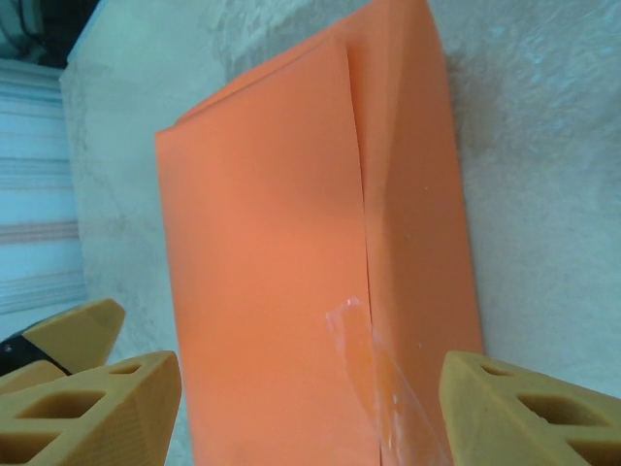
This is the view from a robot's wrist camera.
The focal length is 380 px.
[request] How far past the fingertips, in the pointing direction, is the orange paper at (311, 183)? Answer in centimeters. Format: JSON
[reply] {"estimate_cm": 6.2}
[request] Is the gripper pointing at the orange paper at (311, 183) tightly enough, meaning within 1.2 centimeters? Format: JSON
[reply] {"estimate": false}
